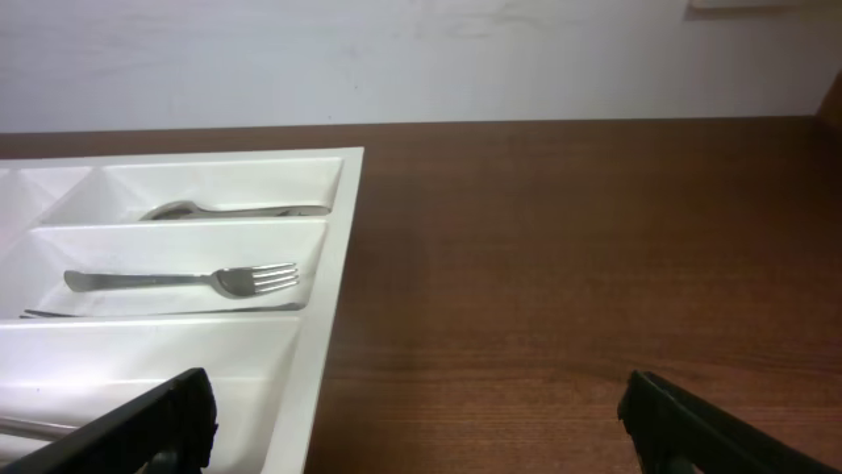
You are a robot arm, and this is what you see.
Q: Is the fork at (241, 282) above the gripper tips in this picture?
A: yes
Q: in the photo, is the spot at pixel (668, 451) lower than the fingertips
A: yes
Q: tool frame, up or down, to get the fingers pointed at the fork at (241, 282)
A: down
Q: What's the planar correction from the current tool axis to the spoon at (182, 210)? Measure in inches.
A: left: 9 inches and down: 3 inches
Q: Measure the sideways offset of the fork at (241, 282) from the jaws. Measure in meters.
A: left: 0.14 meters
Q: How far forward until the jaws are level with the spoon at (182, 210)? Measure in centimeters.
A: 32 centimeters
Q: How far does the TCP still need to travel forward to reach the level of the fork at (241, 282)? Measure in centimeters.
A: 22 centimeters
